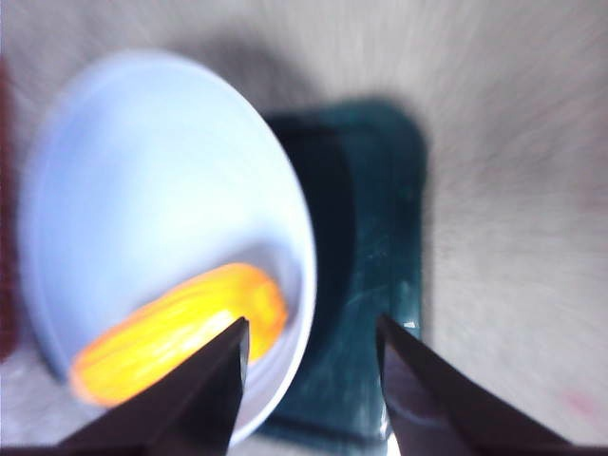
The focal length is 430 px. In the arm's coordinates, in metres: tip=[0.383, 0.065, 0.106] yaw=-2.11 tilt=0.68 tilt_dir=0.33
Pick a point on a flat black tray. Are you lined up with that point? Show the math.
Flat black tray: at (370, 267)
Spot straight below the gripper: (400, 302)
Offset right in the picture: about -0.014 m
Offset up in the picture: about 0.015 m
Picture right, in the arm's axes = (cos(yaw), sin(yaw)) = (cos(-2.11), sin(-2.11)) = (-0.513, -0.858)
Picture up, in the arm's axes = (-sin(yaw), cos(yaw)) = (0.858, -0.513)
Move = offset right * picture right + offset up * picture up = -0.014 * (-0.513, -0.858) + 0.015 * (0.858, -0.513) = (0.020, 0.004) m
New position = tip + move = (0.383, 0.065) + (0.020, 0.004) = (0.403, 0.069) m
Length of the move = sqrt(0.020^2 + 0.004^2) = 0.02040 m
Lined up (within 0.02 m)? 0.02040 >= 0.02, so no
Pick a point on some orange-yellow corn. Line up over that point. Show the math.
Orange-yellow corn: at (176, 331)
Spot straight below the gripper: (400, 302)
Offset right in the picture: about -0.084 m
Offset up in the picture: about -0.013 m
Picture right, in the arm's axes = (cos(yaw), sin(yaw)) = (cos(-2.11), sin(-2.11)) = (-0.513, -0.858)
Picture up, in the arm's axes = (-sin(yaw), cos(yaw)) = (0.858, -0.513)
Move = offset right * picture right + offset up * picture up = -0.084 * (-0.513, -0.858) + (-0.013) * (0.858, -0.513) = (0.032, 0.079) m
New position = tip + move = (0.383, 0.065) + (0.032, 0.079) = (0.415, 0.144) m
Length of the move = sqrt(0.032^2 + 0.079^2) = 0.085 m
Already lined up (within 0.02 m)? 0.085 >= 0.02, so no
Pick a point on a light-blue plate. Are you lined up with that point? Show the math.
Light-blue plate: at (134, 171)
Spot straight below the gripper: (400, 302)
Offset right in the picture: about -0.156 m
Offset up in the picture: about 0.068 m
Picture right, in the arm's axes = (cos(yaw), sin(yaw)) = (cos(-2.11), sin(-2.11)) = (-0.513, -0.858)
Picture up, in the arm's axes = (-sin(yaw), cos(yaw)) = (0.858, -0.513)
Move = offset right * picture right + offset up * picture up = -0.156 * (-0.513, -0.858) + 0.068 * (0.858, -0.513) = (0.138, 0.099) m
New position = tip + move = (0.383, 0.065) + (0.138, 0.099) = (0.521, 0.164) m
Length of the move = sqrt(0.138^2 + 0.099^2) = 0.170 m
Lined up (within 0.02 m)? 0.170 >= 0.02, so no
